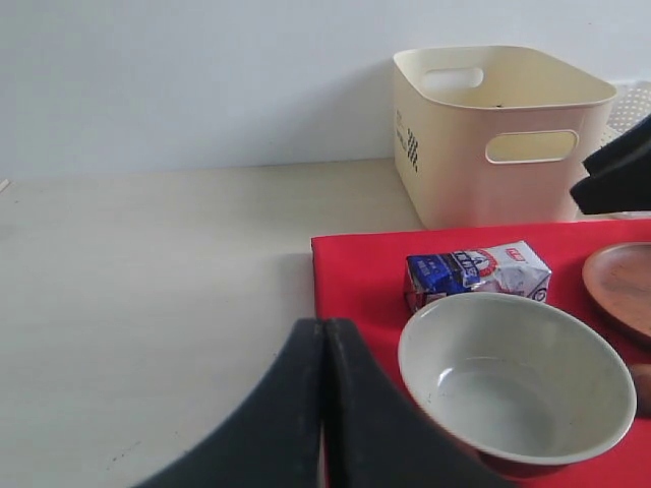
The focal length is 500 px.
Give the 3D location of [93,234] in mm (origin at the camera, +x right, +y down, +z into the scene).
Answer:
(-244, 14, 533)

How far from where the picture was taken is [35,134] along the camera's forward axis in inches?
24.58

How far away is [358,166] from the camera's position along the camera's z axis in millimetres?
662

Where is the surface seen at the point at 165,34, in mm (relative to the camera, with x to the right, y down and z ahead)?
(-180, -213, 573)

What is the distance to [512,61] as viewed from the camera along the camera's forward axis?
0.61 metres

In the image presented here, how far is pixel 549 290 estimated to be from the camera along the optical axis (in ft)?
1.34

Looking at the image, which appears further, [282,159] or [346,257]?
[282,159]

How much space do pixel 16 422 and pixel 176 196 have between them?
0.32 m

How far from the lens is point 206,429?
320 millimetres

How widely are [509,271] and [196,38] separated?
0.43 meters

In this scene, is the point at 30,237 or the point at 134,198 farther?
the point at 134,198

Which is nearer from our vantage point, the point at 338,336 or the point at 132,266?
the point at 338,336

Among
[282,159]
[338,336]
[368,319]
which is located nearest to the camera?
[338,336]

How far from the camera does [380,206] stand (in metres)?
0.56

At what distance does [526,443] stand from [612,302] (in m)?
0.15

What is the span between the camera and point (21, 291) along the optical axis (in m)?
0.45

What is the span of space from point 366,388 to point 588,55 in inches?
26.62

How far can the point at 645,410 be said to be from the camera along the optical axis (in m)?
0.30

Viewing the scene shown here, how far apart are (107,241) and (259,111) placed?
24.2 cm

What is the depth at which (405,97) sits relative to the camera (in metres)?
0.52

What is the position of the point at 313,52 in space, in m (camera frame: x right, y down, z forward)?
(-0.012, -0.202, 0.598)

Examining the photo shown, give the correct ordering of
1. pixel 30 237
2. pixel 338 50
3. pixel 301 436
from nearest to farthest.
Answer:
pixel 301 436 → pixel 30 237 → pixel 338 50

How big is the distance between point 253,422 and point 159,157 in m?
0.63
